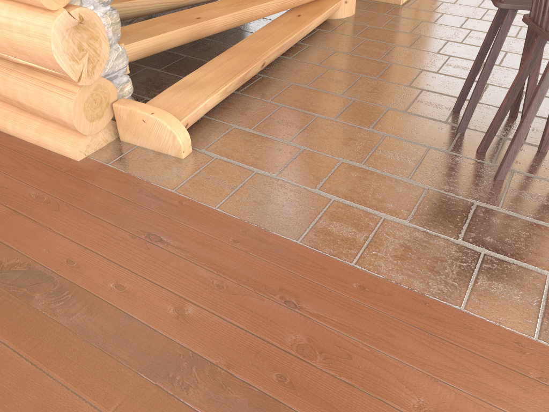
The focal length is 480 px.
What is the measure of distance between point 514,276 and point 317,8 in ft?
11.5

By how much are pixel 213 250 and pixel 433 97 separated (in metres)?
2.28

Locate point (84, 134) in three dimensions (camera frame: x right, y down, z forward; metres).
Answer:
(-1.18, -0.44, 2.96)

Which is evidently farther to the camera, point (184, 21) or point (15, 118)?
point (184, 21)

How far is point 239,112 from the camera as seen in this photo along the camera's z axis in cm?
347

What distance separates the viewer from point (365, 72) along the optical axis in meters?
4.03

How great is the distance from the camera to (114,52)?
9.67 feet

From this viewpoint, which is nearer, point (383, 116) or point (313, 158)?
point (313, 158)

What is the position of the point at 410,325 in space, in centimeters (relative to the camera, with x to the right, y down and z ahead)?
(57, 50, 201)

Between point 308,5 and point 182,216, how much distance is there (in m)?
3.21

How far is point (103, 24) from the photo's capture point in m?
2.69

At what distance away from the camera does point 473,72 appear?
10.7 ft

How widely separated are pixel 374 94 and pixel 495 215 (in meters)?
1.52

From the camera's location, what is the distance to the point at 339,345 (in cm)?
193

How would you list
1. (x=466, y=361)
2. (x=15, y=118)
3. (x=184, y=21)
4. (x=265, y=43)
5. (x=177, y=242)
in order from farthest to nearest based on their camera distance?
(x=265, y=43), (x=184, y=21), (x=15, y=118), (x=177, y=242), (x=466, y=361)

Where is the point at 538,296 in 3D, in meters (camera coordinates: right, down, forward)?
(1.19, 0.41, 2.14)

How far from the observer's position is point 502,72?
406 centimetres

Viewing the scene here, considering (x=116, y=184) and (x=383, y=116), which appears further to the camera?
(x=383, y=116)

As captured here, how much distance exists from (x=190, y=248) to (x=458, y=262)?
131 centimetres

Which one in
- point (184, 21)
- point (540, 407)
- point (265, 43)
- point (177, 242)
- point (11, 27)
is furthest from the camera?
point (265, 43)

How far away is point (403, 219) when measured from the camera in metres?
2.55

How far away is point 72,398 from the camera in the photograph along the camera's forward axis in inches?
68.9

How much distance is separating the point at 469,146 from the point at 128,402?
8.34 ft
